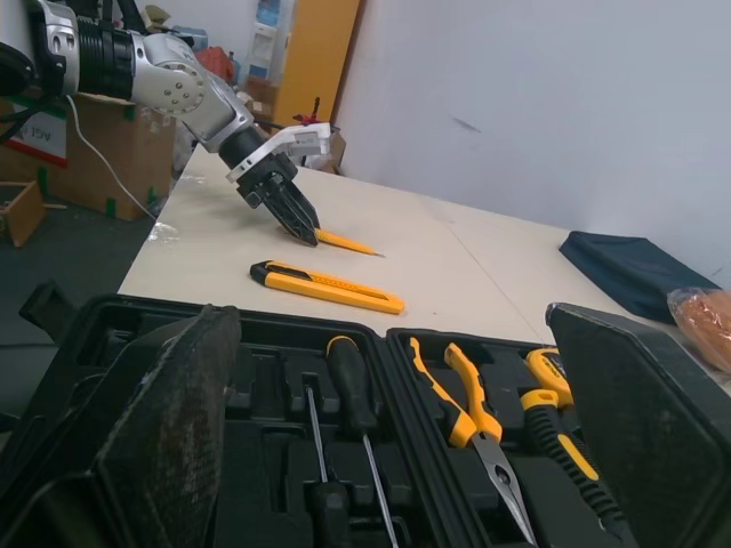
(1) For this image, is the camera closer to pixel [472, 531] or not, when compared with pixel [482, 434]?
Solution: Yes.
(2) What is the true 3D distance from pixel [472, 531] to pixel [362, 522] (inches)?
Solution: 2.0 inches.
(3) What's the range from the camera to pixel [138, 365] (inches)?
Solution: 2.6 inches.
(4) Say which is nearer to the lens: pixel [425, 297] or pixel [362, 522].
Solution: Pixel [362, 522].
(5) If you measured straight from pixel [669, 322] to pixel [482, 434] with a ruler, what would you get (inches)?
Solution: 18.9 inches.
(6) Are the camera and pixel [257, 344] separated by more than 7 inches?
Solution: Yes.
(7) Report the depth value at pixel [669, 322]. [inches]
Solution: 24.0 inches.
